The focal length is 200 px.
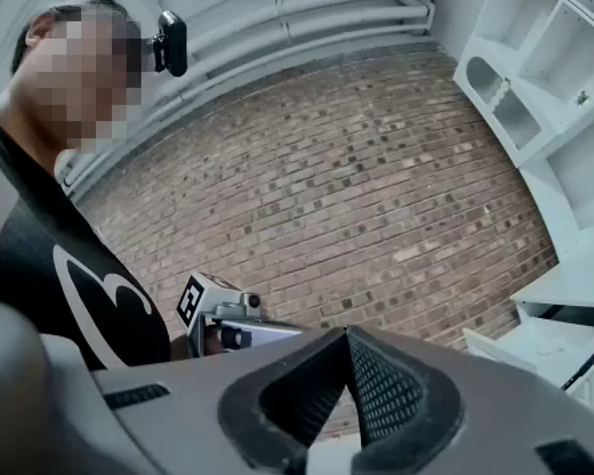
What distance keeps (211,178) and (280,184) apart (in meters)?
0.441

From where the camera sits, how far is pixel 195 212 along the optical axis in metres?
1.124

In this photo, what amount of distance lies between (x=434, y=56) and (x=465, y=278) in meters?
1.564

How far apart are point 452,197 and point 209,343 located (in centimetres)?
102.1

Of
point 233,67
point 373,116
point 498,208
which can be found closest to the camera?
point 498,208

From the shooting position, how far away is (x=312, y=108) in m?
1.054

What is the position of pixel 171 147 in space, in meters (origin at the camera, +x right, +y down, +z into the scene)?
(-0.932, -0.624, 1.329)

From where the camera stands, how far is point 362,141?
36.45 inches

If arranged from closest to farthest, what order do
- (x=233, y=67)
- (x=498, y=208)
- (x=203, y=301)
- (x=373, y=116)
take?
(x=203, y=301) < (x=498, y=208) < (x=373, y=116) < (x=233, y=67)

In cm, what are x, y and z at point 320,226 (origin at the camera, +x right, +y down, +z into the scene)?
(10.3, -4.8, 90.3)

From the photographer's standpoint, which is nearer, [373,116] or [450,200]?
[450,200]

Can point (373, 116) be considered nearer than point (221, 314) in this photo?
No

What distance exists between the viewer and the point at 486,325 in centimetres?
60.3

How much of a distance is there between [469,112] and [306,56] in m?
1.196

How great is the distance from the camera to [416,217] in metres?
0.786

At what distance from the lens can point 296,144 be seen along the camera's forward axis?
3.370 feet

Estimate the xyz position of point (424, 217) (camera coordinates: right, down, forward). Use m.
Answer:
(0.560, -0.086, 0.775)

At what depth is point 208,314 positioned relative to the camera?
22.5cm

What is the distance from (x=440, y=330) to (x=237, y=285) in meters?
0.931

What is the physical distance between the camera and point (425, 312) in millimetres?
706

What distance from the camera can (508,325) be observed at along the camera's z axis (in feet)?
1.850

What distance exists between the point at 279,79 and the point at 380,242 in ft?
4.219
